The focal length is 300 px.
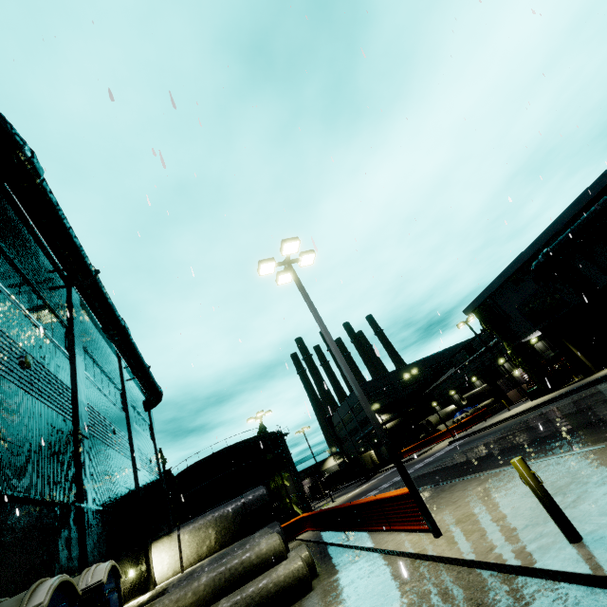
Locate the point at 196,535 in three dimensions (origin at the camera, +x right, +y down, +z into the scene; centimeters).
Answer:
(-497, 1080, 1414)

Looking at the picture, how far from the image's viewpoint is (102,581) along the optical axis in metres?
5.47

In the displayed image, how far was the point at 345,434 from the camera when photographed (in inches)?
2889

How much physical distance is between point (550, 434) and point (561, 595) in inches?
490

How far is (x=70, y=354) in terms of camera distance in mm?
12938

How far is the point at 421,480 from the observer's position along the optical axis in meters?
20.2

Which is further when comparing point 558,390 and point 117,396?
point 558,390

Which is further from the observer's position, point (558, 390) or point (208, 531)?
point (558, 390)

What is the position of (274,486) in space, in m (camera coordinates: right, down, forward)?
(-4.01, 25.30, 42.06)

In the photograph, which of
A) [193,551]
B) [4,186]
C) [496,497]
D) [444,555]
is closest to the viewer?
[444,555]

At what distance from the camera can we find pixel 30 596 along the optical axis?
420 centimetres

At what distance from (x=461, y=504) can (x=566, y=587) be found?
19.8 ft

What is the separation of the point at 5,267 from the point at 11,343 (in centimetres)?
286

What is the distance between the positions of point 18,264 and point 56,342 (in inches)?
127

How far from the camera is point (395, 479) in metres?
29.7

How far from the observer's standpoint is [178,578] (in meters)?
11.2

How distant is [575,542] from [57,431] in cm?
1351

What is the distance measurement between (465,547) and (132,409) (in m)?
22.5

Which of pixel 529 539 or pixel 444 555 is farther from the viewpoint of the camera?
pixel 444 555

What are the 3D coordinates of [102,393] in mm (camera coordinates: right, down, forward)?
(-10560, 4718, 15977)

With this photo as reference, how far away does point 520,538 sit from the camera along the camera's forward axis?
17.9 feet

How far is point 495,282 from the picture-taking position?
96.3 ft

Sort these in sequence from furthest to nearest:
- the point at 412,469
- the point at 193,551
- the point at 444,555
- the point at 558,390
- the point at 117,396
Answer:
the point at 412,469
the point at 558,390
the point at 117,396
the point at 193,551
the point at 444,555
